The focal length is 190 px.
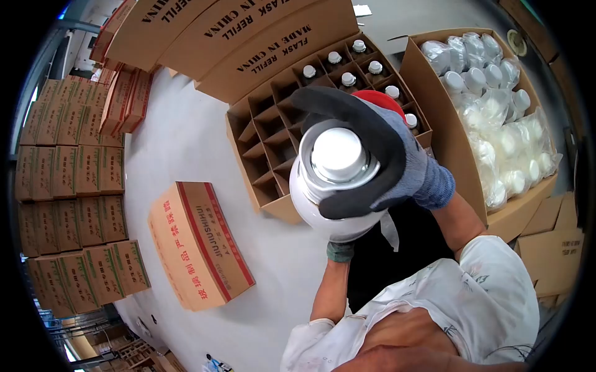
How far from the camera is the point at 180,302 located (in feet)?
2.889

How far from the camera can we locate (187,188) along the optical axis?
2.970 ft

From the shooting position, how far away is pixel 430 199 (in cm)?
16.8

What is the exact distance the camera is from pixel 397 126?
12.5 centimetres

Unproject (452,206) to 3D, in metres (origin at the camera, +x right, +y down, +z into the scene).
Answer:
(0.193, 0.026, 0.179)

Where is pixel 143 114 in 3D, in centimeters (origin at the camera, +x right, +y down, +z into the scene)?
(-191.8, -88.0, 164.6)

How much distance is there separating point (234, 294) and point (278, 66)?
1.062 m

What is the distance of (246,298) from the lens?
1048 mm

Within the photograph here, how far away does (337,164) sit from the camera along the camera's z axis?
144 mm

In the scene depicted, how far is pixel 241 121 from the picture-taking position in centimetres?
75.5

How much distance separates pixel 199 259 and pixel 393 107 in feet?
3.285

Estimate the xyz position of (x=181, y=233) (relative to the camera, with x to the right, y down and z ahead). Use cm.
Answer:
(-58.7, 24.1, 80.3)

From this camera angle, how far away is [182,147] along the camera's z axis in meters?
1.259

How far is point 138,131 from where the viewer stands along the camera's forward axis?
1.747m

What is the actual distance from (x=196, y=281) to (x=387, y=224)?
913mm

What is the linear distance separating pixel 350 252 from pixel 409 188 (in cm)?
22.7

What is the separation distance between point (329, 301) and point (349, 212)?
0.310 m

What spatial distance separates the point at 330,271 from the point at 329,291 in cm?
4.9
